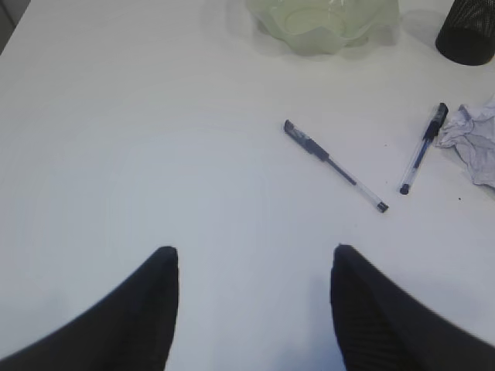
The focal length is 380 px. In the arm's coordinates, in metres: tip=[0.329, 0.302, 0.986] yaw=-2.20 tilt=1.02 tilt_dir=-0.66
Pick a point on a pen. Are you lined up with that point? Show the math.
Pen: at (332, 165)
Where the gripper would land if it went straight down: below the picture
Gap right in the picture ≈ 0.100 m
Gap up in the picture ≈ 0.215 m
Picture right, in the arm's axes = (cos(yaw), sin(yaw)) = (cos(-2.20), sin(-2.20)) = (-0.589, -0.808)
Picture up, in the arm's axes = (-sin(yaw), cos(yaw)) = (0.808, -0.589)
Move = gap right × picture right + gap up × picture up = 0.100 × (-0.589, -0.808) + 0.215 × (0.808, -0.589) = (0.115, -0.207) m
New position = tip + move = (0.329, 0.302) + (0.115, -0.207) = (0.444, 0.095) m
Distance to move = √(0.115² + (-0.207)²) = 0.237 m
Lined up (within 0.02 m)? 0.237 ≥ 0.02, so no
